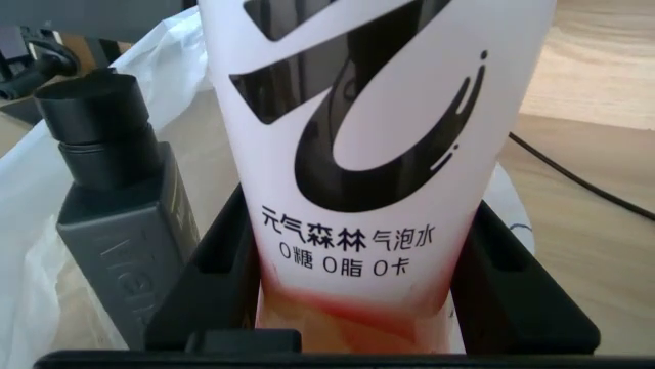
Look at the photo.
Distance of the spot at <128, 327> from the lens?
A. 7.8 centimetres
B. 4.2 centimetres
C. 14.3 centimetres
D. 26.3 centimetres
C. 14.3 centimetres
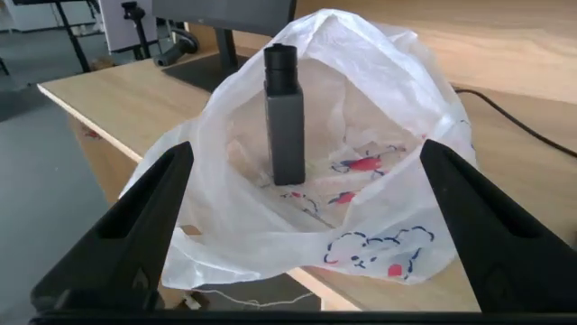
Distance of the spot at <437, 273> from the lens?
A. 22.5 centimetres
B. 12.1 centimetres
A. 22.5 centimetres
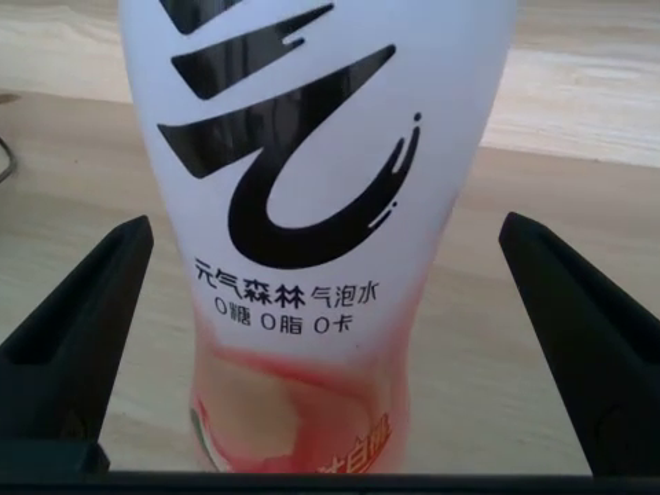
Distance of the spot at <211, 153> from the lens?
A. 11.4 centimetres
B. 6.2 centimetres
B. 6.2 centimetres
